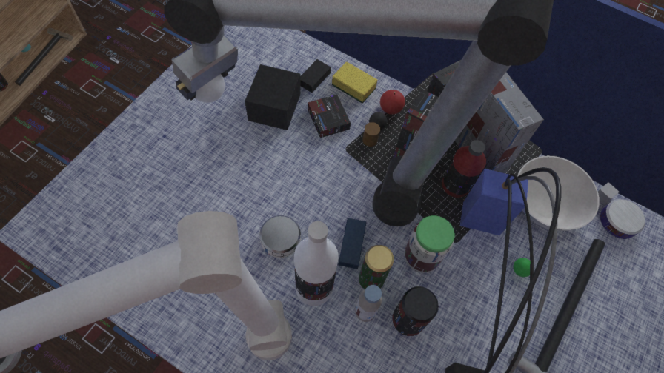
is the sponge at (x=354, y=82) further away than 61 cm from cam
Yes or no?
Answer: yes
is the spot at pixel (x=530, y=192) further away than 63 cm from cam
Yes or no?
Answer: yes
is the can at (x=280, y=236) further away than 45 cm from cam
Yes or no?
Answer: yes
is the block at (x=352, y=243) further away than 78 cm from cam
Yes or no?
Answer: yes
